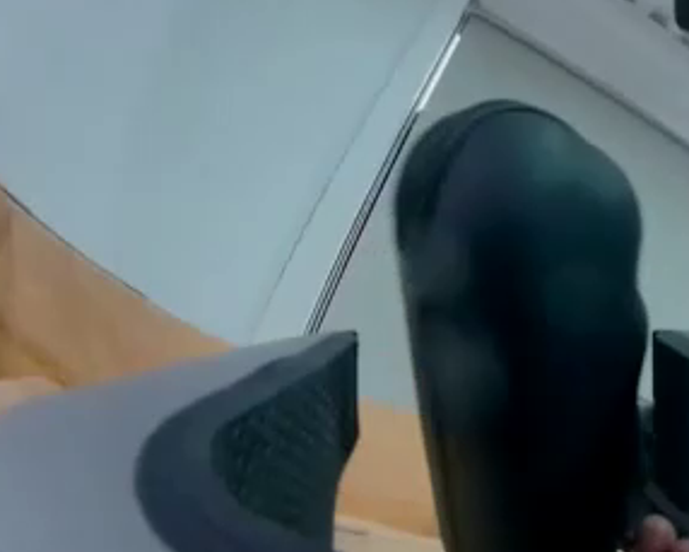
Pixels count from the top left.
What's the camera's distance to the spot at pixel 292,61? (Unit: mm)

Looks like 988 millimetres.

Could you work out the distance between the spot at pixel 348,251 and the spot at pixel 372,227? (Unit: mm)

Best guess: 100 millimetres.

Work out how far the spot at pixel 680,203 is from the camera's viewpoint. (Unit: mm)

Depth: 1223 millimetres.

